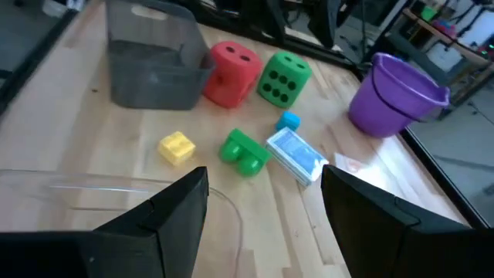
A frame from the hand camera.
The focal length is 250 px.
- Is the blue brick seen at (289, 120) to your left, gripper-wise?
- no
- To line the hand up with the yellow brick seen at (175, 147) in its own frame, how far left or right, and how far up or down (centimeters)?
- left by 9.6 cm, down by 6.4 cm
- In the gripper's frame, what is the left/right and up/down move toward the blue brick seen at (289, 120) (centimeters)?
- right by 6.1 cm, down by 6.6 cm
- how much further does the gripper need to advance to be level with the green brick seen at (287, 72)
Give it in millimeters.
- 362 mm
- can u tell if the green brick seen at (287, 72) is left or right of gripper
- right
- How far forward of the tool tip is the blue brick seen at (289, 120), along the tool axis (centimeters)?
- 30.4 cm
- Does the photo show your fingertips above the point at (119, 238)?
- yes
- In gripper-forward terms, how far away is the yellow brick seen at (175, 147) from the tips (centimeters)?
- 18.6 cm
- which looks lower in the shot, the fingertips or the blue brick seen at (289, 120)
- the fingertips
